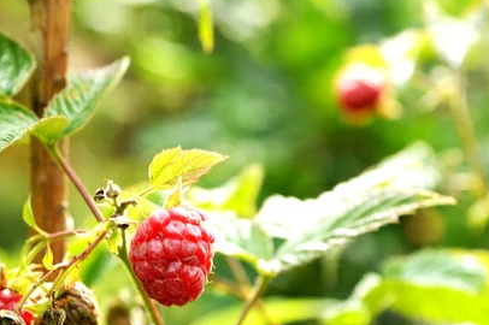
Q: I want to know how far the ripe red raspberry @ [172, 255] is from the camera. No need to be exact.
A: 27 centimeters.
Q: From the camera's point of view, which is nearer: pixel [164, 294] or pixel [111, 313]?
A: Pixel [164, 294].
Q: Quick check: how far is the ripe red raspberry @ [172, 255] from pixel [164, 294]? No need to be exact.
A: 1 centimeter.
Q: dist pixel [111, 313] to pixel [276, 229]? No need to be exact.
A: 5 centimeters.
